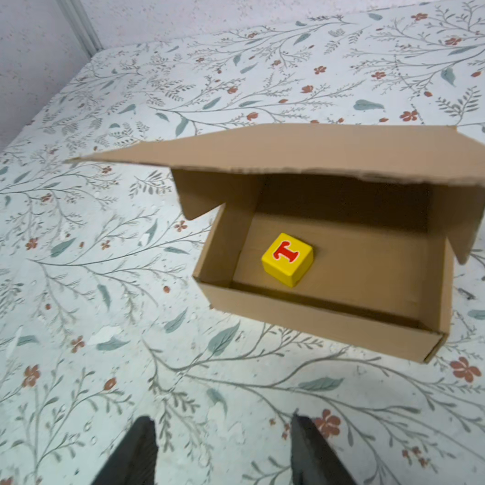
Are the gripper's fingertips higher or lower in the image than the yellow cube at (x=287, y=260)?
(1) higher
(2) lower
2
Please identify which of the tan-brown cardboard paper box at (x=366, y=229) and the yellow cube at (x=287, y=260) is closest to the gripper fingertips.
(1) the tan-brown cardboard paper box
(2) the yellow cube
2
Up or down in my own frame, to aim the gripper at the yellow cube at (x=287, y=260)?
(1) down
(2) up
1
